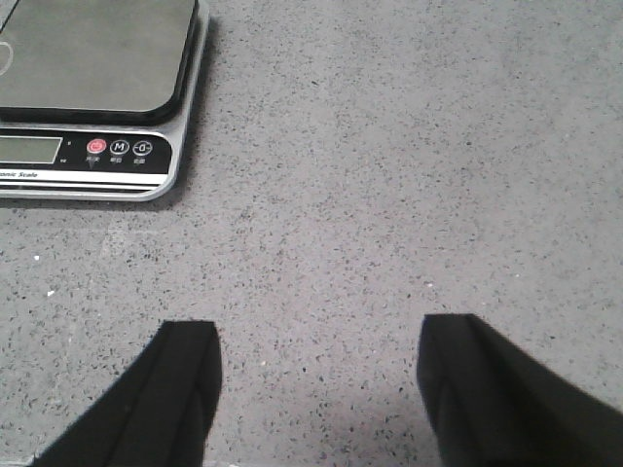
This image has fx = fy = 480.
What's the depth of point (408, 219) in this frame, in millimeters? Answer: 312 millimeters
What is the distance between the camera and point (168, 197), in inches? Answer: 12.4 inches
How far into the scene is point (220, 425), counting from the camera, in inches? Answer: 9.5 inches
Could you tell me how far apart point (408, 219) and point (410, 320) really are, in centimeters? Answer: 6.9 centimeters
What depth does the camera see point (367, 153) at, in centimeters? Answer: 34.2 centimeters
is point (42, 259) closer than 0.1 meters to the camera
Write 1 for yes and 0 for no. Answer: 0
